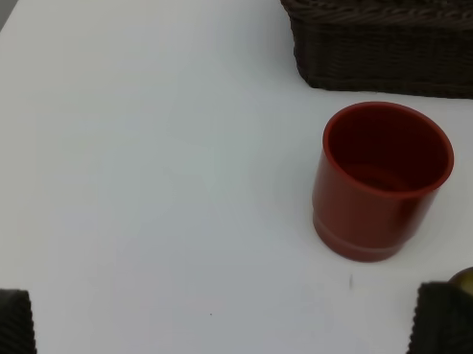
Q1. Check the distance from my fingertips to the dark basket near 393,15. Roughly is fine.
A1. about 14 in

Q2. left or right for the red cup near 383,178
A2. right

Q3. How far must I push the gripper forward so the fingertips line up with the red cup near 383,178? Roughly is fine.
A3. about 12 in

